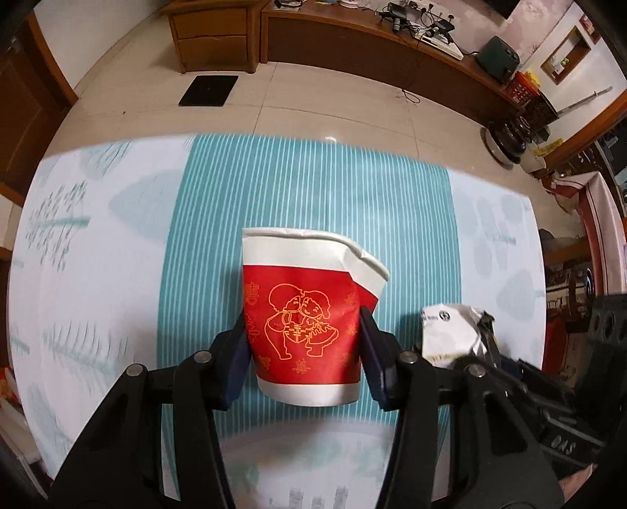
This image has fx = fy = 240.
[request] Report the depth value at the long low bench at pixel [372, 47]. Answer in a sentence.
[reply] The depth of the long low bench at pixel [372, 47] is 98cm.
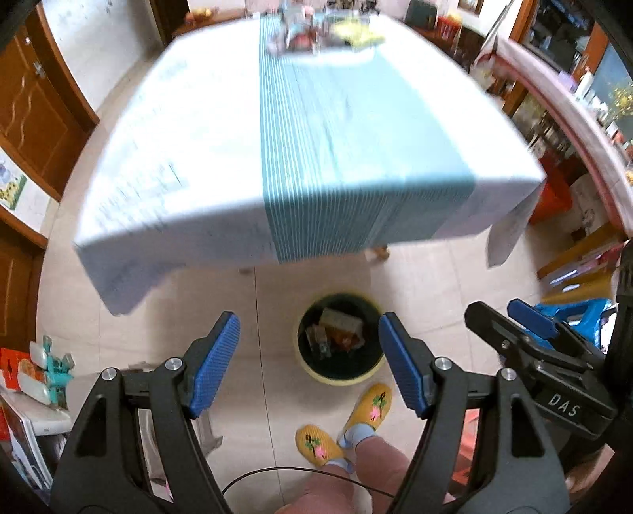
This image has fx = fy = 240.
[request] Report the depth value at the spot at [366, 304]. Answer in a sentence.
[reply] The depth of the spot at [366, 304] is 64cm.
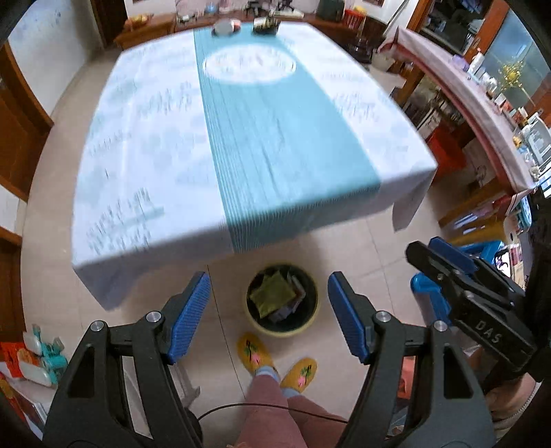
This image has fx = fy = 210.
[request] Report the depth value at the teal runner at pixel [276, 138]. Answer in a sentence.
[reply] The depth of the teal runner at pixel [276, 138] is 30cm.
